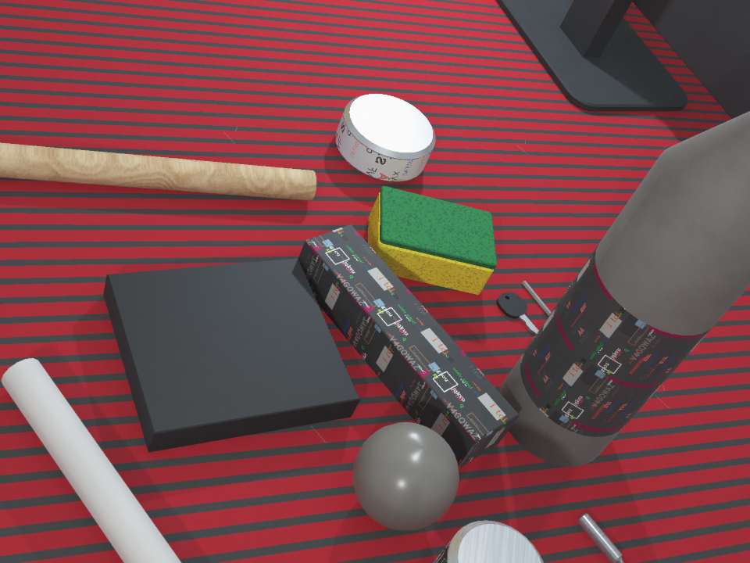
Prompt: Is the ball at column 405, row 476 nearer to the camera than the key at column 515, row 309, or the other way round?
Response: The ball

Prompt: What distance separates the can at column 384, row 138 from the camera? Answer in centimetres. A rough figure will do.
Response: 83 cm

Prompt: What's the depth to the spot at pixel column 579, row 342? Answer in centimetres. A rough figure will do.
Response: 63 cm

Prompt: Taking depth into account, what's the distance between the key at column 515, row 309 and the ball at column 405, row 476? Answer in centimetres. A rough figure will do.
Response: 25 cm

